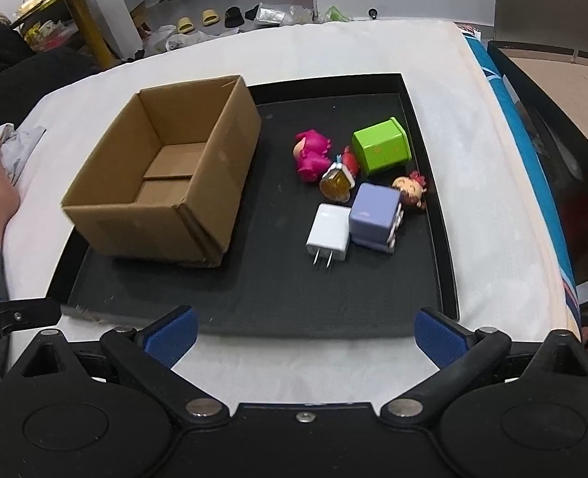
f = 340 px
Input: Give me the depth of the surface at column 95, row 327.
Output: 327 millimeters
Input: I want to know how far the surface at column 405, row 99 is from the camera.
Output: 404 millimeters
Input: The surface at column 418, row 199 to the surface at column 517, row 75, how far?
Output: 342 millimeters
Input: Estimate depth: the surface at column 517, row 75.
Output: 412 millimeters
Input: How far are the surface at column 85, row 250 and the surface at column 323, row 194 from each other?
Output: 305 millimeters
